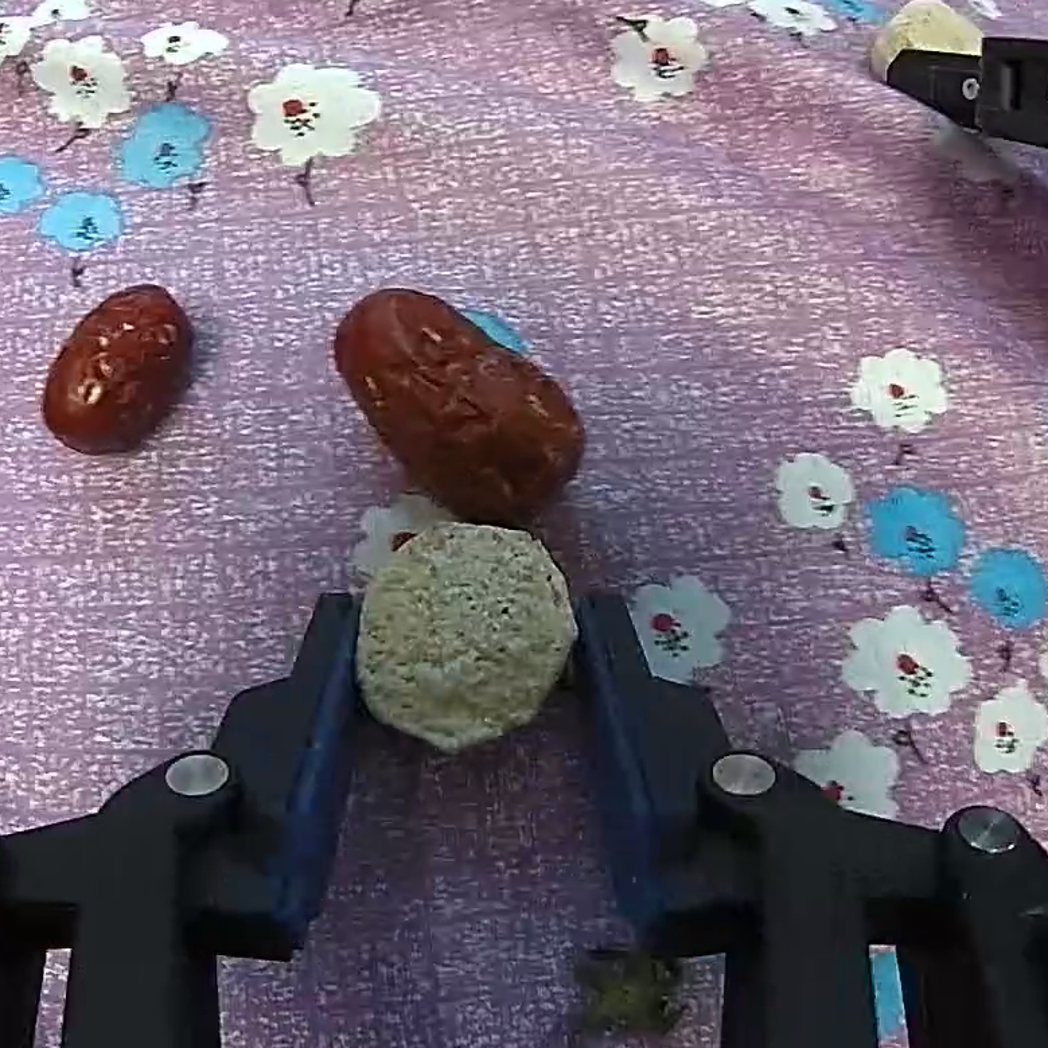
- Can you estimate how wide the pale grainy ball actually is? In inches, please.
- I'd put it at 1 inch.
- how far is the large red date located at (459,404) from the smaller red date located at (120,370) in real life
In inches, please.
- Straight line: 2 inches.
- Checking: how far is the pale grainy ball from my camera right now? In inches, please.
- Depth: 4 inches.
